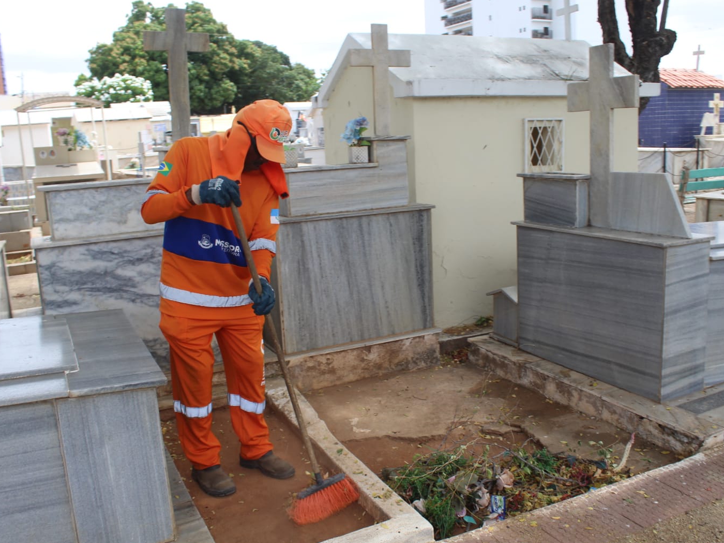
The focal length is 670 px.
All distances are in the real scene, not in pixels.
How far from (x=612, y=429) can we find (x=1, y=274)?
4.28 meters

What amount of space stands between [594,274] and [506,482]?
5.75 feet

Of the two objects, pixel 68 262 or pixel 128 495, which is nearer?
pixel 128 495

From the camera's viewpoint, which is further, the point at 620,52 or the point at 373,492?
the point at 620,52

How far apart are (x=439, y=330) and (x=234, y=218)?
114 inches

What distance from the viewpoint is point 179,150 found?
3.54 meters

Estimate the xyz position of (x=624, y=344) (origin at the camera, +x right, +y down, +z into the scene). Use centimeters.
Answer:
(179, 50, 451)

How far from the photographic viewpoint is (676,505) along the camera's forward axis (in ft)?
11.0

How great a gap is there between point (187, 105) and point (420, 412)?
9.50ft

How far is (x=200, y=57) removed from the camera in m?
35.2

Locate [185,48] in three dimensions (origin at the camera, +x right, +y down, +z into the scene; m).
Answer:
(-1.33, -1.67, 5.05)

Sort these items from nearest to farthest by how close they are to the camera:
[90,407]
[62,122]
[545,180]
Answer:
[90,407] < [545,180] < [62,122]

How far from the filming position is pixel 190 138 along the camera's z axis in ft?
11.7

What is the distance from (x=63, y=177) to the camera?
13.9 meters

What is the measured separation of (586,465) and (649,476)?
14.5 inches

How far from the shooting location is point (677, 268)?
4194 millimetres

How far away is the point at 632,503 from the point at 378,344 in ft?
8.25

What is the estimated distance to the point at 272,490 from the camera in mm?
3756

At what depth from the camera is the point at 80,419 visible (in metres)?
2.69

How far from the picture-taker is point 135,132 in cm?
2606

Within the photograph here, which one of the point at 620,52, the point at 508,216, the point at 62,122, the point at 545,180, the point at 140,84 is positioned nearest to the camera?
the point at 545,180

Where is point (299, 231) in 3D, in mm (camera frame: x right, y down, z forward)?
(-479, -309, 5111)

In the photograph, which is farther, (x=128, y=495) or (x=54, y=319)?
(x=54, y=319)
